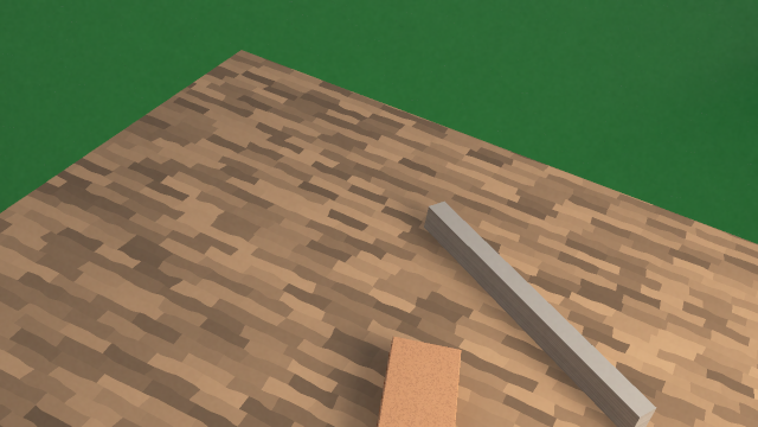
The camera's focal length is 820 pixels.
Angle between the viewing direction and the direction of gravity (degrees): 51
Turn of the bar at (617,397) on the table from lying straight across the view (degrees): 57
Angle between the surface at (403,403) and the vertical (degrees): 90
